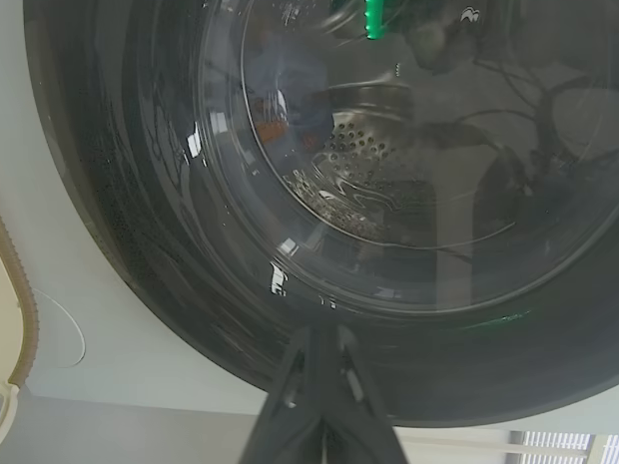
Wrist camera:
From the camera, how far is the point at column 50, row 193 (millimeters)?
404 millimeters

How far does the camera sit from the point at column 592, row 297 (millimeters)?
321 millimeters

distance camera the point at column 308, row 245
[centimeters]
39 centimeters

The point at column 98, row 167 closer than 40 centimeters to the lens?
yes

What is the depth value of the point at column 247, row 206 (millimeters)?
372 millimeters

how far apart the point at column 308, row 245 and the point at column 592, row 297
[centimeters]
21 centimeters

